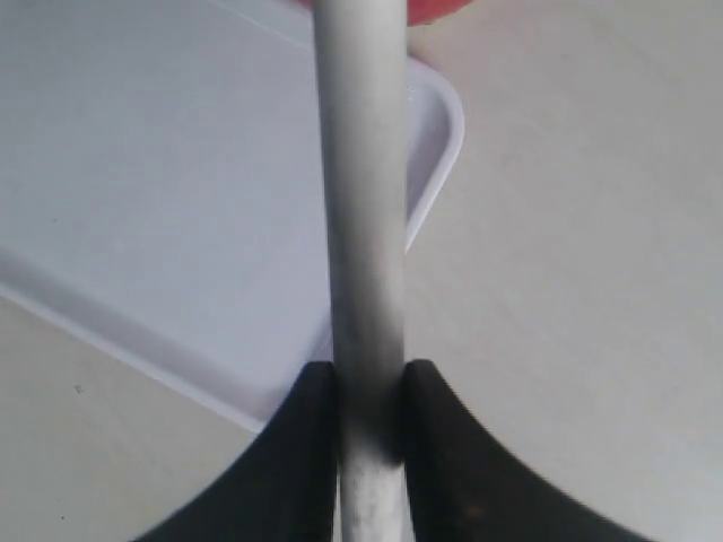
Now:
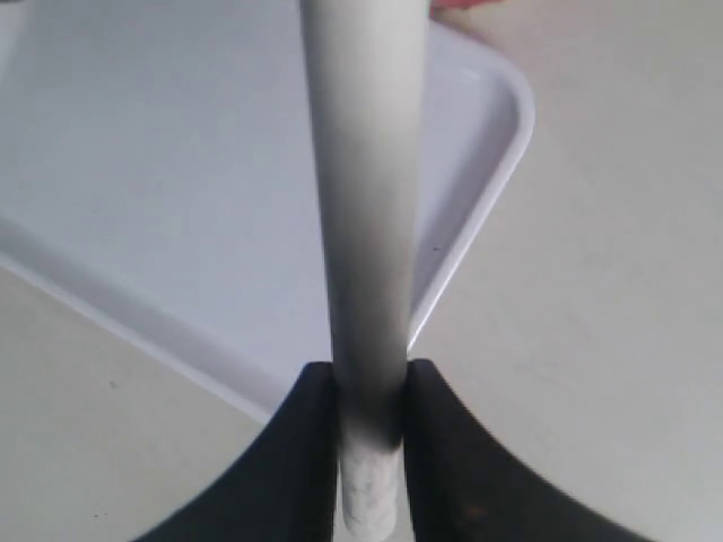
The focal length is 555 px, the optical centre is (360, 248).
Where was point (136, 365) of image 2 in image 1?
[101, 368]
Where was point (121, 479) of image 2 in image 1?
[89, 480]
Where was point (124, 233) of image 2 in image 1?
[88, 241]
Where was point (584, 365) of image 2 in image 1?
[518, 345]
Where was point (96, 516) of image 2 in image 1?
[65, 518]
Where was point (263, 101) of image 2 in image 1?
[219, 114]
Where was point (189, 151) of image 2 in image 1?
[149, 162]
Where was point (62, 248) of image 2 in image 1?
[26, 258]
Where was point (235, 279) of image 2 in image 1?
[197, 281]
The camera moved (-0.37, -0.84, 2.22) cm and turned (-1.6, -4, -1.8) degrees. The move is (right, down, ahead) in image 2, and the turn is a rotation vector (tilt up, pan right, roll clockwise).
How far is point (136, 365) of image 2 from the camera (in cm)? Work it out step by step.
In image 1: (101, 368)
Lens distortion: small
With the camera's turn undone = (101, 368) rotated by (1.6, 4, 1.8) degrees = (145, 341)
Shift in y = 341 - 365 = -24 px
Pixels from centre = 341 - 248 = 93 px
Depth = (focal length * move down - pixels from centre * move ahead) / shift = (555 * (-0.84) - 93 * 2.22) / (-24) = (-466.2 - 206.46) / (-24) = -672.66 / (-24) = 28.0 cm
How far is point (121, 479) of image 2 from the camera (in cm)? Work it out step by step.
In image 1: (89, 480)
Lens distortion: small
With the camera's turn undone = (89, 480) rotated by (1.6, 4, 1.8) degrees = (132, 448)
Shift in y = 448 - 479 = -31 px
Pixels from centre = 448 - 248 = 200 px
Depth = (focal length * move down - pixels from centre * move ahead) / shift = (555 * (-0.84) - 200 * 2.22) / (-31) = (-466.2 - 444) / (-31) = -910.2 / (-31) = 29.4 cm
